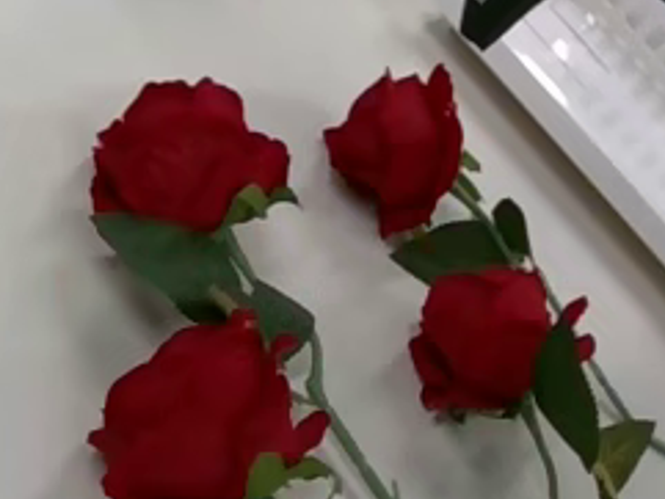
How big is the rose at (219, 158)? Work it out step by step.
Physical size: about 8.1 cm
Opposite edges: (100, 135), (287, 172)
Apparent size = sqrt((287 - 100)^2 + (172 - 135)^2) = 191 px
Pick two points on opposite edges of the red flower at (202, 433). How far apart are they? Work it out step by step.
Physical size: about 5.3 cm
Opposite edges: (147, 364), (244, 484)
Apparent size = sqrt((244 - 147)^2 + (484 - 364)^2) = 154 px
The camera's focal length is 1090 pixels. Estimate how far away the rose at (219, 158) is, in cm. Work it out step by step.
Distance from the camera = focal length * physical size / apparent size = 1090 * 8.1 / 191 = 46.2 cm
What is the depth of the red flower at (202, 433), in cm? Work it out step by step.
Distance from the camera = focal length * physical size / apparent size = 1090 * 5.3 / 154 = 37.5 cm
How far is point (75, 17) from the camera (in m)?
0.540
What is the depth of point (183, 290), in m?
0.426
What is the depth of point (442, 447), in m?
0.520
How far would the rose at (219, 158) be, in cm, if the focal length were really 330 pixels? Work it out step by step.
Distance from the camera = focal length * physical size / apparent size = 330 * 8.1 / 191 = 14.0 cm
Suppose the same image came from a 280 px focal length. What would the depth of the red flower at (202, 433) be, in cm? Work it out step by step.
Distance from the camera = focal length * physical size / apparent size = 280 * 5.3 / 154 = 9.6 cm
